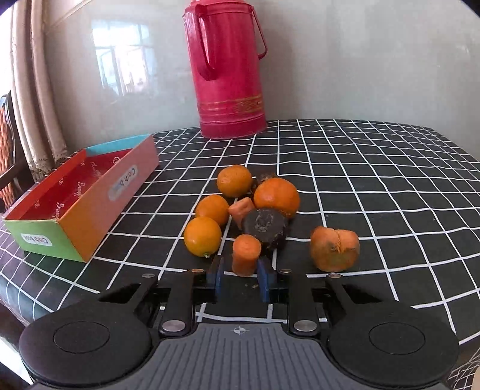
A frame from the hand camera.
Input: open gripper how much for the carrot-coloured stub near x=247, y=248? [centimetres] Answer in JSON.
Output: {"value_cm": 1.6}
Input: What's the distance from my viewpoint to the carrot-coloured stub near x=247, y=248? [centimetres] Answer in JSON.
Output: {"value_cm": 13.6}
